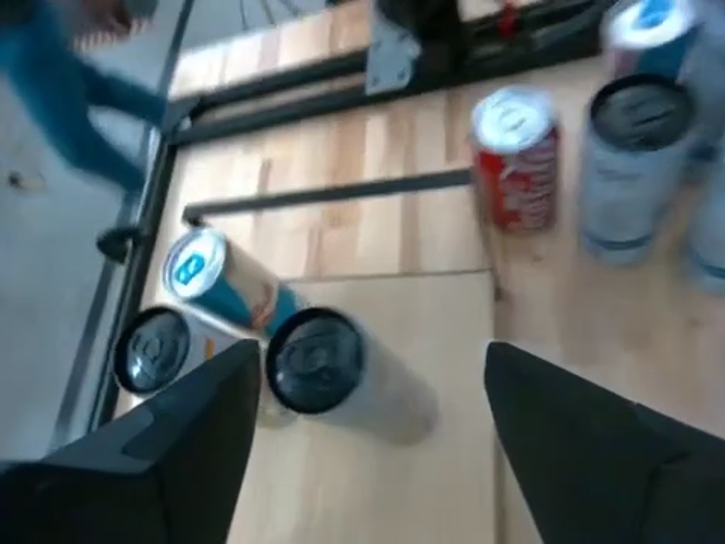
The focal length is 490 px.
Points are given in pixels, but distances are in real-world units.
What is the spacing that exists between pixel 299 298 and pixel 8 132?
291.4 centimetres

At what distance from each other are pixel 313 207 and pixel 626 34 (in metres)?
0.313

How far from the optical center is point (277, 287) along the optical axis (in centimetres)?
37.1

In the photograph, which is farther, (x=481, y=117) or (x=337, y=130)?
(x=337, y=130)

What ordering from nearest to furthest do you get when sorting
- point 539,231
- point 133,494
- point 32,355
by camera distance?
point 133,494, point 539,231, point 32,355

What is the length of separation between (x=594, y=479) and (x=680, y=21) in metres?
0.351

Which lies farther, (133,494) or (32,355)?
(32,355)

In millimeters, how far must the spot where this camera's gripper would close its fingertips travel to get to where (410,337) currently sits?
284

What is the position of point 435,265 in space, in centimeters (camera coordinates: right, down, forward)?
(6.6, -0.6, 45.7)

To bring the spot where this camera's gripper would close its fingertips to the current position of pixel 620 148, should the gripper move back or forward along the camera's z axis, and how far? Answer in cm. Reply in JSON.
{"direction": "forward", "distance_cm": 16.8}

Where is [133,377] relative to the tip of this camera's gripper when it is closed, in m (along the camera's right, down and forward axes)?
(-0.135, 0.041, 0.165)

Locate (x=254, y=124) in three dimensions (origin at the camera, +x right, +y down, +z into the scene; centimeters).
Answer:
(-13.5, -18.3, 60.3)

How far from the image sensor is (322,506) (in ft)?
1.185

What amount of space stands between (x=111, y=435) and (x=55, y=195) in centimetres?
253.6

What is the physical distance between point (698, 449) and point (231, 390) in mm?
66

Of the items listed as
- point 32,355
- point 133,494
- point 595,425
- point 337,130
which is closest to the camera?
point 133,494

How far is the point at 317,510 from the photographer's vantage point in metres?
0.361

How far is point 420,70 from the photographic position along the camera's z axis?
0.518 metres

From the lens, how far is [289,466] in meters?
0.381

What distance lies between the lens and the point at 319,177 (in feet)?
1.789

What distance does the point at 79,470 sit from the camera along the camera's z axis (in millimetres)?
40

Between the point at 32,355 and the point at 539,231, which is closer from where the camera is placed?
the point at 539,231

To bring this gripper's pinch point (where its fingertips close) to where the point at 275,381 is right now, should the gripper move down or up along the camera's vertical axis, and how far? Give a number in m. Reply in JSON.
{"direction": "down", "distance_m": 0.034}

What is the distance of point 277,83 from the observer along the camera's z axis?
612 mm

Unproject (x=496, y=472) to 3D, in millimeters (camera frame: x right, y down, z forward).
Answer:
(90, 135, 335)

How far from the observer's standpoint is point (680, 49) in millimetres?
323

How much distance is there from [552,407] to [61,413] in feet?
6.375
